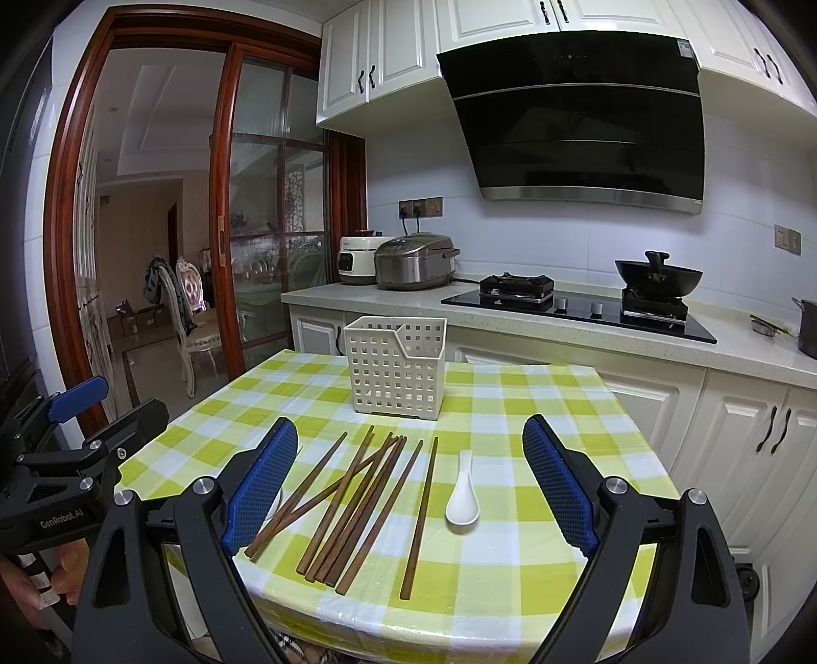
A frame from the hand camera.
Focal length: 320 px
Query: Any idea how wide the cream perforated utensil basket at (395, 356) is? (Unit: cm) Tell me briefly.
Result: Roughly 14.9 centimetres.
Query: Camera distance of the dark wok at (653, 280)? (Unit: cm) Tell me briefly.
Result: The camera is 64.9 centimetres from the dark wok at (653, 280).
